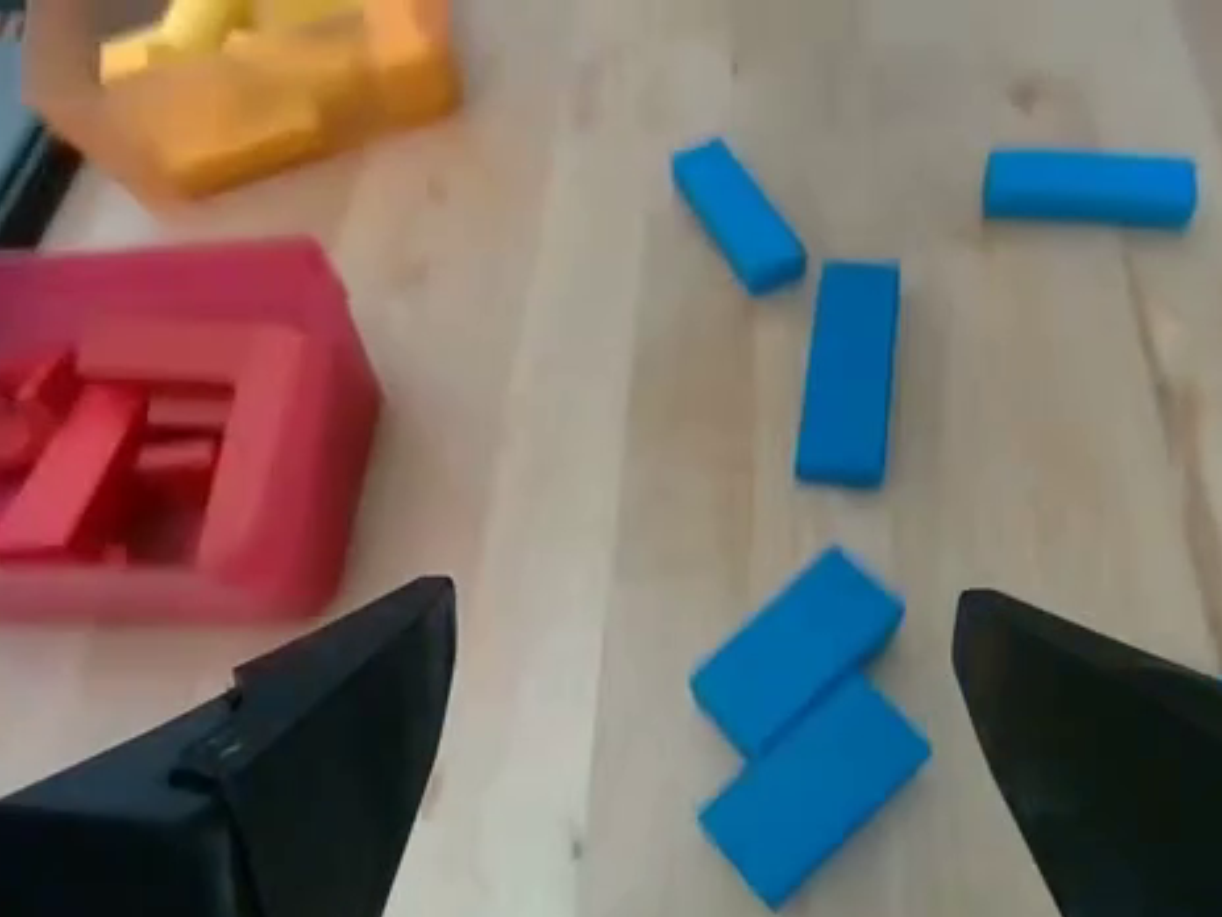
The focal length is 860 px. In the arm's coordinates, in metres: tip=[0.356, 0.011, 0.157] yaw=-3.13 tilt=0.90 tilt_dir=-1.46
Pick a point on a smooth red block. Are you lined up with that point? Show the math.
Smooth red block: at (61, 517)
Spot straight below the gripper: (743, 819)
Error right in the image ≈ -0.217 m
Error up in the image ≈ 0.095 m
Image right, in the arm's axes = (cos(yaw), sin(yaw)) = (cos(-3.13), sin(-3.13)) = (-1.000, -0.012)
Image up, in the arm's axes = (-sin(yaw), cos(yaw)) = (0.012, -1.000)
Move = error right × image right + error up × image up = -0.217 × (-1.000, -0.012) + 0.095 × (0.012, -1.000) = (0.218, -0.092) m
Target = tip + move = (0.356, 0.011) + (0.218, -0.092) = (0.574, -0.081) m
Length of the move = √(0.218² + (-0.092)²) = 0.237 m
Lined up (within 0.02 m)? 0.237 ≥ 0.02, so no
